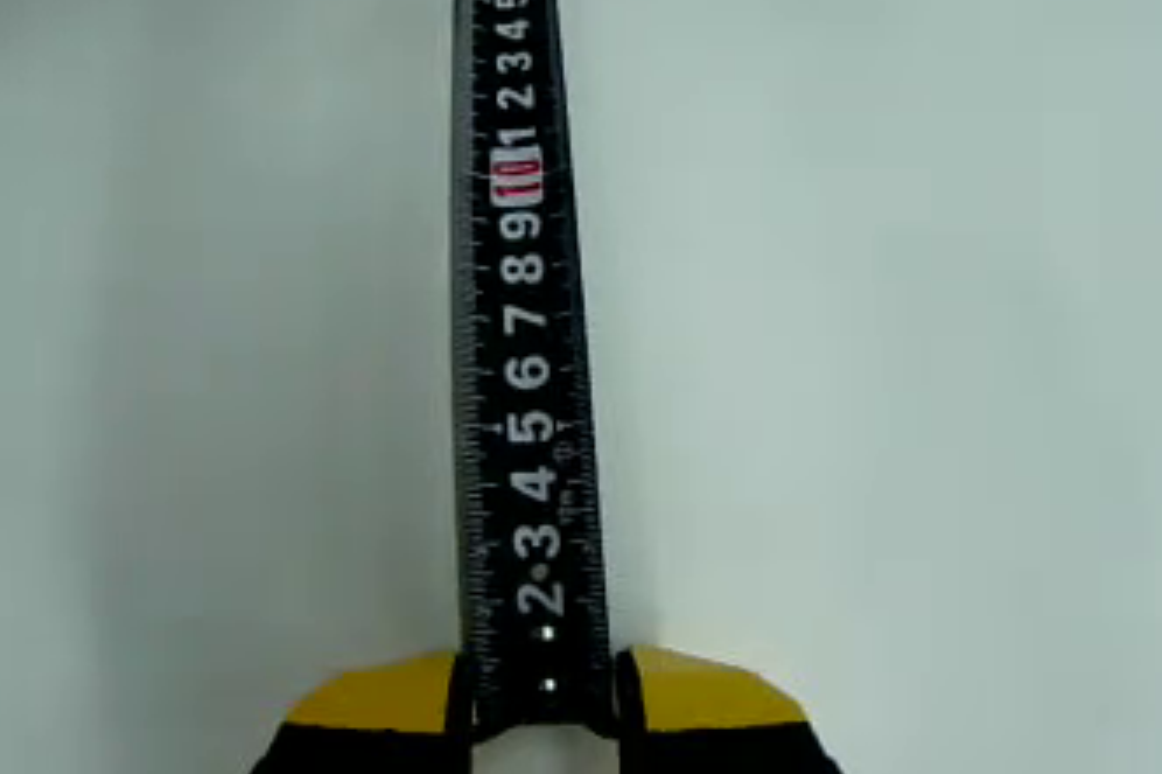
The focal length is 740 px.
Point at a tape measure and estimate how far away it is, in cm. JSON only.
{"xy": [533, 586], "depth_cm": 11.4}
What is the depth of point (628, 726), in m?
0.086
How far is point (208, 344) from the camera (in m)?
0.149
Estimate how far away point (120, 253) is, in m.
0.156
